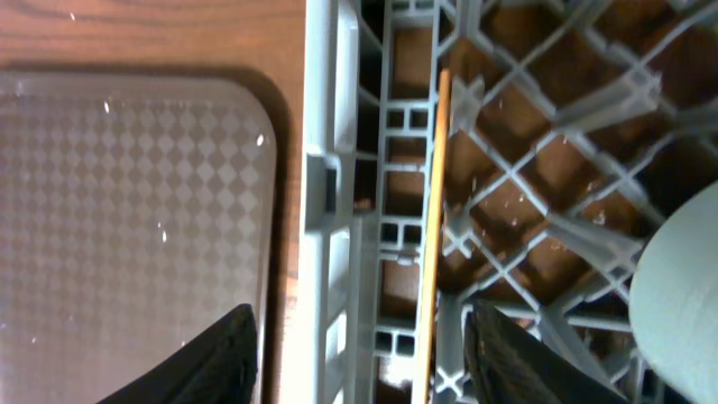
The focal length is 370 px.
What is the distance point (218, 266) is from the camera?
26.6 centimetres

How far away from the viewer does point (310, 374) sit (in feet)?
0.481

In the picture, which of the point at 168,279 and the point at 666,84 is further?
the point at 168,279

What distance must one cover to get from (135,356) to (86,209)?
0.412 feet

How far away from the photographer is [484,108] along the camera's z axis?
0.207 meters

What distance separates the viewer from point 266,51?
9.69 inches

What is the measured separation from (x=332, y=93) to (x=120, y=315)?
0.273 meters

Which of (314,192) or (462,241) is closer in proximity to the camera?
(314,192)

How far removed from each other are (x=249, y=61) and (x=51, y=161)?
19.7 centimetres

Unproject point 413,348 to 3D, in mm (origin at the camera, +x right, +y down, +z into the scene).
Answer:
(35, 89, 218)

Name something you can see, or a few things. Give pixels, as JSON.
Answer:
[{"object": "stick", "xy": [432, 225]}]

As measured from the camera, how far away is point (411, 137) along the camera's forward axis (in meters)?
0.213

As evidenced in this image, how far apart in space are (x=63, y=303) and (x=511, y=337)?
37.1 centimetres

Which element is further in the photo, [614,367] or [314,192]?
[614,367]

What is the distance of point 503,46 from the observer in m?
0.201

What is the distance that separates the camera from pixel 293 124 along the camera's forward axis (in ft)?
0.804

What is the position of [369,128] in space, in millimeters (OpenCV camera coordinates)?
(8, -41, 208)

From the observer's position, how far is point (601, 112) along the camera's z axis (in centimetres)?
18.9
